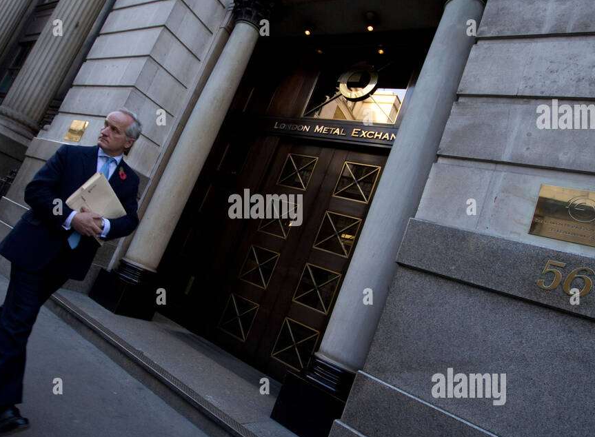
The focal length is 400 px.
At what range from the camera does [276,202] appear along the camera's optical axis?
8.01 m

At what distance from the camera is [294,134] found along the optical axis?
8.20 m

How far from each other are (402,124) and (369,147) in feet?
6.98

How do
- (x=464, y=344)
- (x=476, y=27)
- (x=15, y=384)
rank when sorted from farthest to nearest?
1. (x=476, y=27)
2. (x=464, y=344)
3. (x=15, y=384)

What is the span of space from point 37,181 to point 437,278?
125 inches

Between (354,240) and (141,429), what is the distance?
15.0 ft

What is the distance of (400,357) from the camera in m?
3.37

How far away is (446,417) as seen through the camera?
3043 millimetres

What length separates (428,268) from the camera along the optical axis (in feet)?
11.7

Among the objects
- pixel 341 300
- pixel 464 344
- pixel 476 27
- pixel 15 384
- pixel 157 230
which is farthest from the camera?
pixel 157 230

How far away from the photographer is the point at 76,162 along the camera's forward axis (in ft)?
9.17

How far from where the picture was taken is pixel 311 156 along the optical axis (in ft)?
26.1

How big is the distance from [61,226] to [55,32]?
8443mm

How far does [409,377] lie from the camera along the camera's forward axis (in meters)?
3.27

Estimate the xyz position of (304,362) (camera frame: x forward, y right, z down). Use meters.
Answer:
(6.57, 0.10, 2.40)

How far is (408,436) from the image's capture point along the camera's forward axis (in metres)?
3.07

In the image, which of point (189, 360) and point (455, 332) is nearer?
point (455, 332)

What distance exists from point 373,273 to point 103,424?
3032 mm

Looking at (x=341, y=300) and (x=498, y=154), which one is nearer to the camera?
(x=498, y=154)

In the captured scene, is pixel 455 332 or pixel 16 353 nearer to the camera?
pixel 16 353

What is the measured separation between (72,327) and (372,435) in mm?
4171

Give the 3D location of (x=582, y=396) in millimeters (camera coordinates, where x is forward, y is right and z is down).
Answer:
(2859, 1939, 1226)

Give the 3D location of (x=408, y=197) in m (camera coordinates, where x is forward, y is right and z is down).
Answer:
(4.82, 1.27, -0.23)
